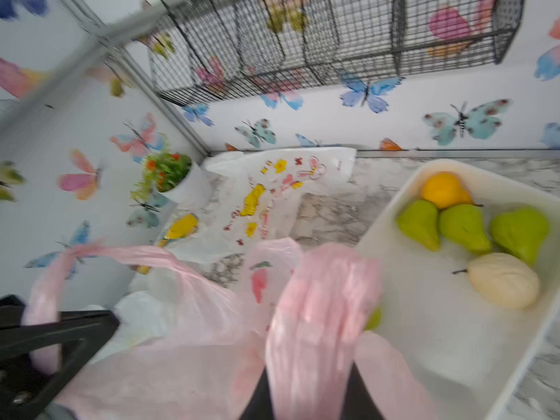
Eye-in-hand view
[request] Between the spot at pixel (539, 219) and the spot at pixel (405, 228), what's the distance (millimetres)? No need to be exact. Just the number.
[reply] 185
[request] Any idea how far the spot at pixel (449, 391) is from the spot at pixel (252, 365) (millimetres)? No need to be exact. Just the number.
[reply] 310
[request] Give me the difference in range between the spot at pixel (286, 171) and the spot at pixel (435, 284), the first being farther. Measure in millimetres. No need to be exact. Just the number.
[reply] 220
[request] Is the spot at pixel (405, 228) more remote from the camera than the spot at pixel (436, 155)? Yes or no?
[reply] no
